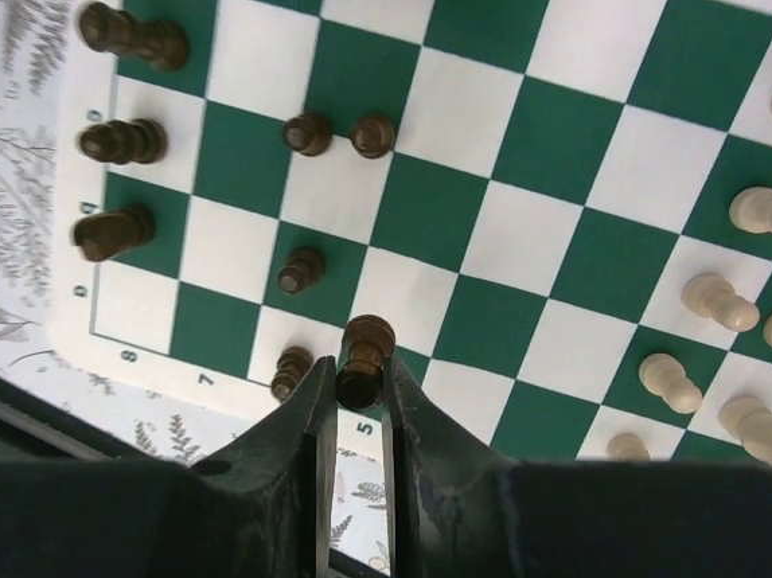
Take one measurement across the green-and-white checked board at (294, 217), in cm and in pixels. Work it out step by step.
Physical size: about 26.5 cm
Edges: (55, 217), (728, 217)
Size in the image = 728 - 55 = 673 px
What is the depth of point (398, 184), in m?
0.200
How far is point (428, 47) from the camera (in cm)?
18.4
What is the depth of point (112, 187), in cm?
21.4
